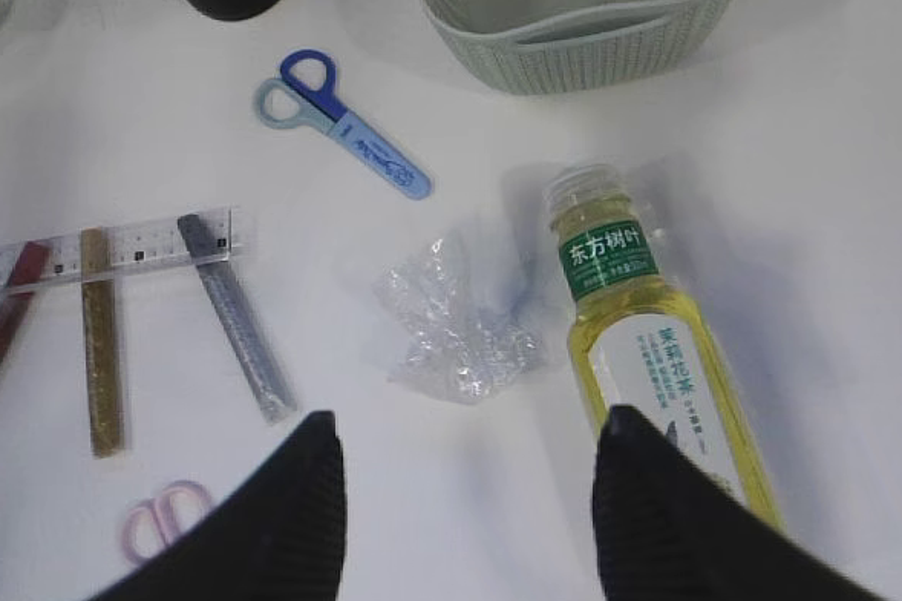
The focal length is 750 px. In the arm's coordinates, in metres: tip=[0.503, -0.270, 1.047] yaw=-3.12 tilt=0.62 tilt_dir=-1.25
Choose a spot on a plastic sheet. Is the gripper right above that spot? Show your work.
Plastic sheet: pixel (457, 334)
Where the gripper would land: (563, 407)
Error right in the image ≈ -0.053 m
Error up in the image ≈ 0.037 m
Image right, in the arm's axes = (cos(yaw), sin(yaw)) = (cos(-3.12), sin(-3.12)) = (-1.000, -0.022)
Image up, in the arm's axes = (-sin(yaw), cos(yaw)) = (0.022, -1.000)
Move = error right × image right + error up × image up = -0.053 × (-1.000, -0.022) + 0.037 × (0.022, -1.000) = (0.054, -0.036) m
New position = tip + move = (0.503, -0.270) + (0.054, -0.036) = (0.557, -0.306) m
Distance to move = √(0.054² + (-0.036)²) = 0.065 m
Lined up (within 0.02 m)? 0.065 ≥ 0.02, so no
